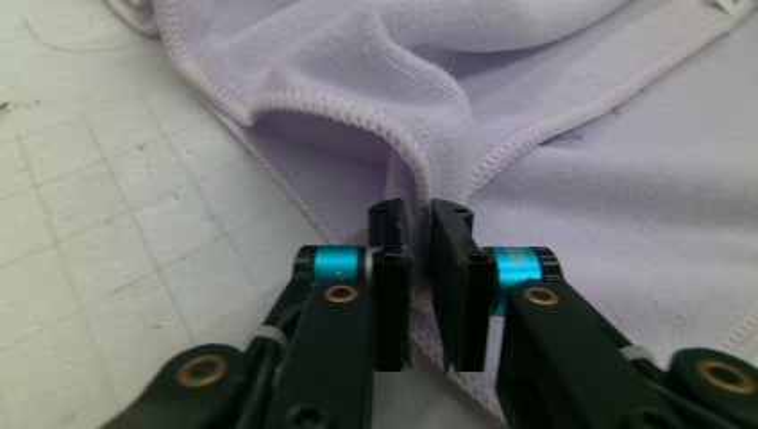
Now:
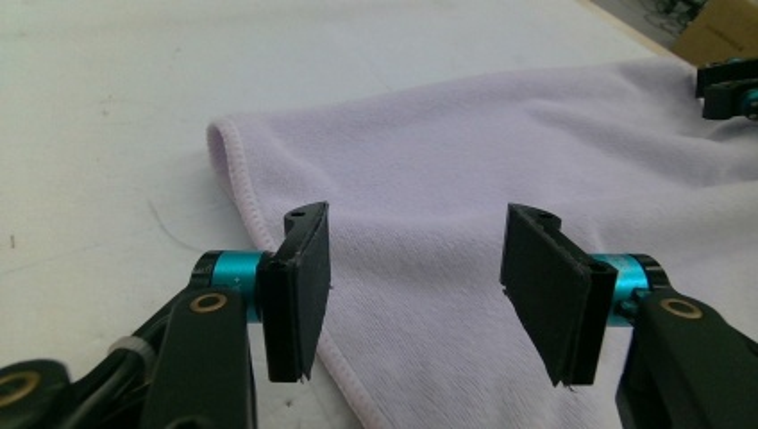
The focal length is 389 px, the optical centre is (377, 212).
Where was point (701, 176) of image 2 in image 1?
out of view
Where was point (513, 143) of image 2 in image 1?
out of view
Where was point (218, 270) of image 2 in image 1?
on the gripper
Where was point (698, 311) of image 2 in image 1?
on the gripper
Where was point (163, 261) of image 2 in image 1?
[33, 58]
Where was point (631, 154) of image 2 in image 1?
out of view
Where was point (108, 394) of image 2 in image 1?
on the gripper
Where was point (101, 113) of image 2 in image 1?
out of view
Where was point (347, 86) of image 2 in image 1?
out of view
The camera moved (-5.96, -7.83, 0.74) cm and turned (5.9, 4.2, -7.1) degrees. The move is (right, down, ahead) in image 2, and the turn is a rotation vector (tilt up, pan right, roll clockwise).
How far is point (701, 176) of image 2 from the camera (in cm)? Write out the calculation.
Match in image 1: out of view, so can't triangulate
Depth by eye ≈ 25.3 cm
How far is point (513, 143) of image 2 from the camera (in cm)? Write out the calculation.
Match in image 1: out of view, so can't triangulate
Depth by eye ≈ 23.4 cm
